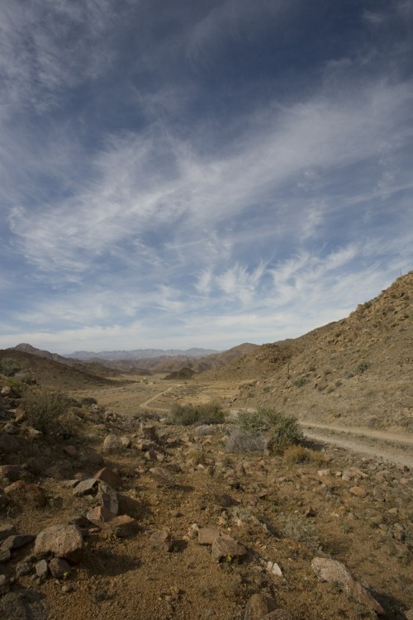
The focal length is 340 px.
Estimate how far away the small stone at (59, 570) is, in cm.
412.5
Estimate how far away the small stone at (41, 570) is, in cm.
405.7
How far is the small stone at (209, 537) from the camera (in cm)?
549.6
